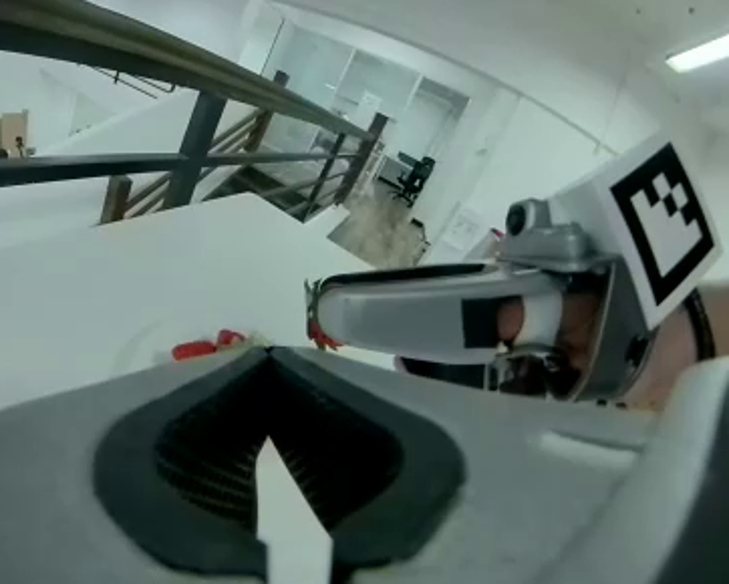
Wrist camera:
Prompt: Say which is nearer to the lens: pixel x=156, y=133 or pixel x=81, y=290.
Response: Pixel x=81, y=290.

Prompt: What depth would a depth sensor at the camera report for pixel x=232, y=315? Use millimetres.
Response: About 317mm.

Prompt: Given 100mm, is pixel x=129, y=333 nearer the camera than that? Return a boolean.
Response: False

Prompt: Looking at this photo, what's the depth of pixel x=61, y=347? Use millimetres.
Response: About 165mm.

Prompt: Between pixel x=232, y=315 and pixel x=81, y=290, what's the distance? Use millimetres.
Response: About 158mm.

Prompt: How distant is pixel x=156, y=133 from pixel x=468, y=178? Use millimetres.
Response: About 3324mm.

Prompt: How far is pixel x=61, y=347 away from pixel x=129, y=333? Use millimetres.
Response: About 60mm.

